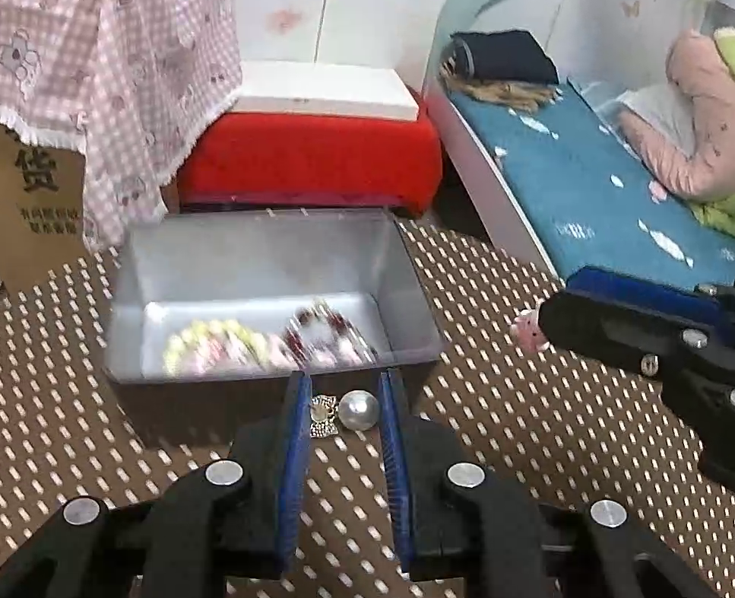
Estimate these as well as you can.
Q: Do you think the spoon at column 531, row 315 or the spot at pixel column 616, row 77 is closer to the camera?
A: not visible
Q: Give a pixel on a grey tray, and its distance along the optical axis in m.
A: column 264, row 252, 0.25 meters
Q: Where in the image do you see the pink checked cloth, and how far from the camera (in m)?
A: column 81, row 47, 0.56 meters
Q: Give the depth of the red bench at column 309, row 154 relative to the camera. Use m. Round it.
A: ~1.27 meters
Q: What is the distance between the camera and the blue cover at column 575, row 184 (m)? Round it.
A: ~1.05 meters
